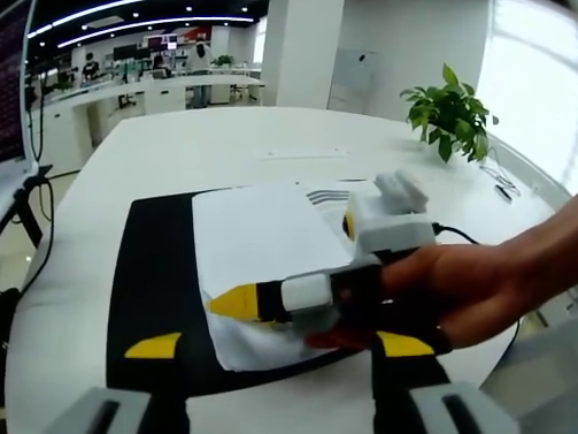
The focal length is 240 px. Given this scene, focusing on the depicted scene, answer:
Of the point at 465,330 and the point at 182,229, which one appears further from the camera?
the point at 182,229

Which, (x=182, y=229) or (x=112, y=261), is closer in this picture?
(x=112, y=261)

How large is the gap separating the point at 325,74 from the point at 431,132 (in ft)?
8.288

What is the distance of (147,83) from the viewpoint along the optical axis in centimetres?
201.8

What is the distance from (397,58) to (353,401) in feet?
10.652

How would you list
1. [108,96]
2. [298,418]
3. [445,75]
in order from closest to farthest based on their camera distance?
[298,418] < [445,75] < [108,96]

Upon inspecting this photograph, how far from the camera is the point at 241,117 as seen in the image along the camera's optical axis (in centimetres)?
84.4

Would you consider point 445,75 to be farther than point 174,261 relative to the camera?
Yes

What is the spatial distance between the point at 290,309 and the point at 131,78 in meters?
6.098

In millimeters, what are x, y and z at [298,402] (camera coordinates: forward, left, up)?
(163, -10, -158)

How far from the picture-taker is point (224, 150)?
565mm

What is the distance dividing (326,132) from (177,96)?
1.790 meters

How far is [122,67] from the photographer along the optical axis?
364.5cm

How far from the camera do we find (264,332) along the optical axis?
211mm

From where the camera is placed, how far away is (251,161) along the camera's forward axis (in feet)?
1.709

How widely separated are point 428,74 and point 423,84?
14.4 cm

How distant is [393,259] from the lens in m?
0.168

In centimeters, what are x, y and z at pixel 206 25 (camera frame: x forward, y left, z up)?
(534.1, 241.1, 585.1)

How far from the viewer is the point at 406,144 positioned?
0.899 meters

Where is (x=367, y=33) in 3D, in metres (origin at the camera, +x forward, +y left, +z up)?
(2.513, -1.104, 2.529)

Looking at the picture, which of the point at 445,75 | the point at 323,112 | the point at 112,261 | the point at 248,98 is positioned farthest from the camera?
the point at 248,98

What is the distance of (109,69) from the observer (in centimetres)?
356.5

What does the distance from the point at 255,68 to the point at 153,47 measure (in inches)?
95.41
